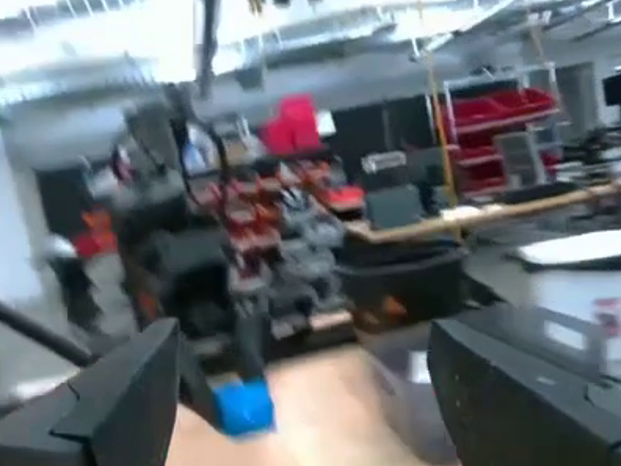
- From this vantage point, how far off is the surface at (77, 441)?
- Approx. 0.06m.
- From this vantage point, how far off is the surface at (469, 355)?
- Approx. 0.09m.
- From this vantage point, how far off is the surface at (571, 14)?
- Approx. 5.03m.
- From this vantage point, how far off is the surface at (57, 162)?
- Approx. 4.25m.
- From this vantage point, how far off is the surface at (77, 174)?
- Approx. 4.30m.
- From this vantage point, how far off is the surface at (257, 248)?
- Approx. 2.32m.
